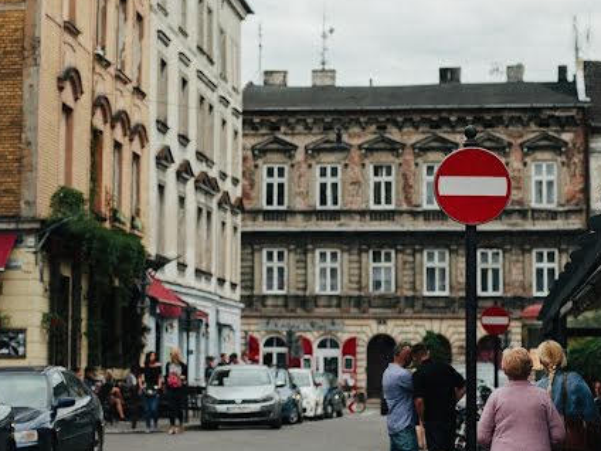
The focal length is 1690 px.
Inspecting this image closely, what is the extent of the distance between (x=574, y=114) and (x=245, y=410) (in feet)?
144

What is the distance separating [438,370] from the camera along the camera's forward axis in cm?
1978

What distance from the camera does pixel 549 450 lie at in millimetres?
12802

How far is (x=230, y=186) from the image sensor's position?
6401 centimetres

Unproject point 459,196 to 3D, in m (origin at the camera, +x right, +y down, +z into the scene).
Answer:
(1.08, -0.20, 11.59)

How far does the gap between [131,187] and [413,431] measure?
2779 cm

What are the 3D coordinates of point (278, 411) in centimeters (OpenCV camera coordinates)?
(-54, 448, 4080)

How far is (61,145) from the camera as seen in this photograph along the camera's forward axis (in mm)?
38557

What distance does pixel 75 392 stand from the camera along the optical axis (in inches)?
964

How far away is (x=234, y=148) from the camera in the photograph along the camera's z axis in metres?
65.7

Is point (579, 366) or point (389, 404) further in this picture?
point (579, 366)

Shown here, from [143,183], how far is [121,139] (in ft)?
10.6

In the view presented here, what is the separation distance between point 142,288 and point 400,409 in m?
25.3

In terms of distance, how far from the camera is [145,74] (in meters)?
48.7

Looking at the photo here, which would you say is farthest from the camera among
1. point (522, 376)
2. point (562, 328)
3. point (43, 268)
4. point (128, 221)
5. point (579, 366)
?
point (579, 366)

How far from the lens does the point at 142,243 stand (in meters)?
45.6

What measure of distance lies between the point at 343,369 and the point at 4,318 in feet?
148

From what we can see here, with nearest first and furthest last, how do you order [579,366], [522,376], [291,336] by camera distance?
[522,376]
[579,366]
[291,336]

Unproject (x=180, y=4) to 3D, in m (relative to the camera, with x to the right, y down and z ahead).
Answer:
(-3.90, -7.20, 54.74)

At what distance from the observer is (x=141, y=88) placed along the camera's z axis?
47823mm

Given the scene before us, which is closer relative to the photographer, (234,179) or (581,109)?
(234,179)

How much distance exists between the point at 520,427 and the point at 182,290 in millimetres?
41951

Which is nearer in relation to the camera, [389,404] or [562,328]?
[389,404]
